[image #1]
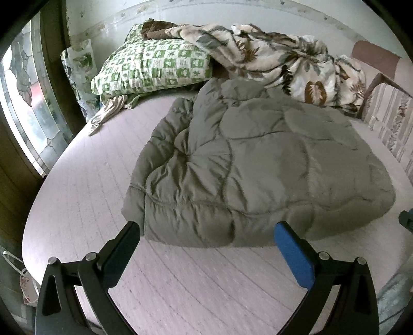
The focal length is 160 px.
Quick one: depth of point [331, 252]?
It's roughly 6.7 inches from the lens.
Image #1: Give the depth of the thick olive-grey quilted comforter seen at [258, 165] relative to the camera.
Looks like 6.4 inches.
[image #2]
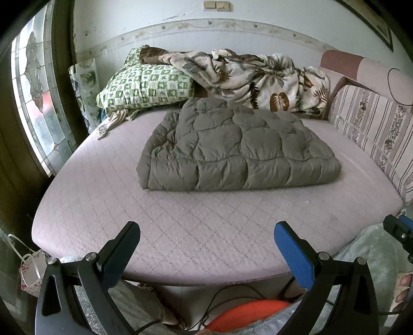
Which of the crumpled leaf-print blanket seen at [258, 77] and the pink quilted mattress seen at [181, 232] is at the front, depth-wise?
I'd say the pink quilted mattress.
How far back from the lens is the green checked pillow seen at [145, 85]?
That's 24.6 inches.
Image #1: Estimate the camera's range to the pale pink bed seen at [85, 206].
Estimated at 9.9 inches.
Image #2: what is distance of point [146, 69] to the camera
I'd say 24.7 inches.
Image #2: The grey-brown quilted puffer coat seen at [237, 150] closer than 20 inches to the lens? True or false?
true
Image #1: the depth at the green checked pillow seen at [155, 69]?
Depth: 17.8 inches.
